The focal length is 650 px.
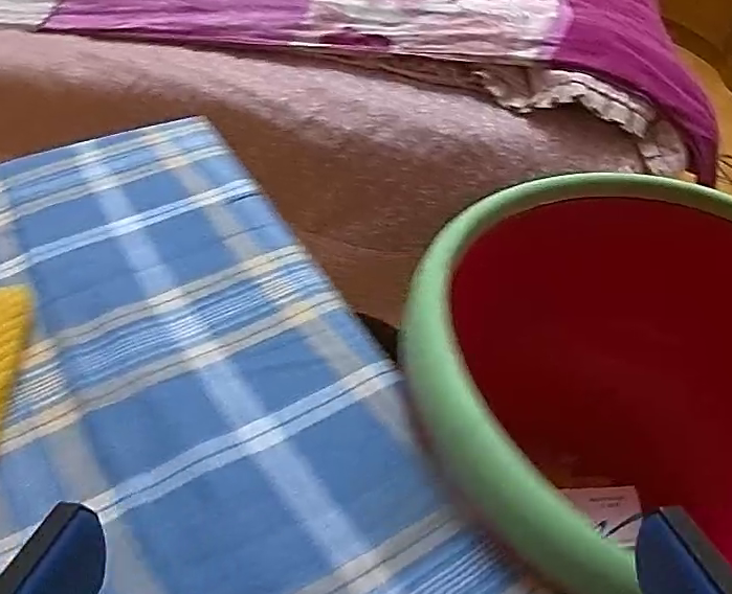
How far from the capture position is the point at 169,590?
18.4 centimetres

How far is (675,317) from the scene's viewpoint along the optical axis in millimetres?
362

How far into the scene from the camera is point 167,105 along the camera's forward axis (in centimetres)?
73.0

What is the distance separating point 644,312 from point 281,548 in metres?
0.272

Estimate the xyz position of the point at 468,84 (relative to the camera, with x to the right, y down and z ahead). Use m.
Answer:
(0.111, -0.233, 0.670)

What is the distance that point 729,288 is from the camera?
0.333m

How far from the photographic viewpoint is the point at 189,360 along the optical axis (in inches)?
10.16

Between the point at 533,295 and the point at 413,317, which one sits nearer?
the point at 413,317

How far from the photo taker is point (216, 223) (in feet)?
1.076

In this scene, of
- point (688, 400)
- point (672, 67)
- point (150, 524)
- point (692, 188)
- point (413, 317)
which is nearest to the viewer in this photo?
point (150, 524)

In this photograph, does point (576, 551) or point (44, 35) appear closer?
point (576, 551)

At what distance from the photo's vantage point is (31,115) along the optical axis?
2.617 ft

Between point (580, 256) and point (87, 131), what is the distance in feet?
2.238

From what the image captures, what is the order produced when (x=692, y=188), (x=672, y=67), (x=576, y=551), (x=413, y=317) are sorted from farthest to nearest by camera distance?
(x=672, y=67) > (x=692, y=188) > (x=413, y=317) > (x=576, y=551)

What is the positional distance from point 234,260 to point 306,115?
421 mm

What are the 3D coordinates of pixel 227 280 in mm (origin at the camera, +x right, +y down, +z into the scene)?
(-64, -8, 295)

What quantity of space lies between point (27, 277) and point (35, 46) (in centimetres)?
69.1

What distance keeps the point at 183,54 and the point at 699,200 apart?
2.100 ft

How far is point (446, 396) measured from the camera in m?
0.215

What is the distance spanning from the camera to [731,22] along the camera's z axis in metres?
2.160

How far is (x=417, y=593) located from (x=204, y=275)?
0.176 meters

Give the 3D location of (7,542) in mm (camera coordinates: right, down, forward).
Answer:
(-125, 84, 187)

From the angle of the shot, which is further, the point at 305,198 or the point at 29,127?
the point at 29,127
